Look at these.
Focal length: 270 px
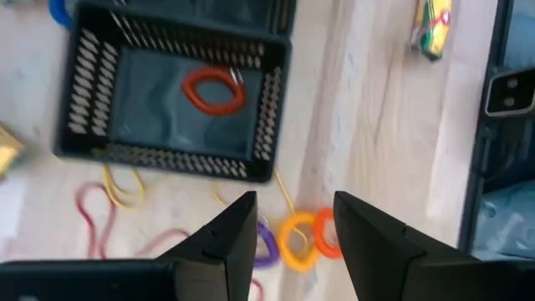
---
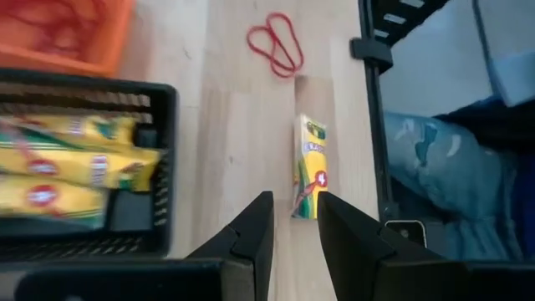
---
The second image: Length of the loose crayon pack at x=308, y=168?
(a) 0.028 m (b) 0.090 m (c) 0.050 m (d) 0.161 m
b
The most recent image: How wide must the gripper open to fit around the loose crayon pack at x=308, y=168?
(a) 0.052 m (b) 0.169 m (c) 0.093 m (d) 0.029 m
d
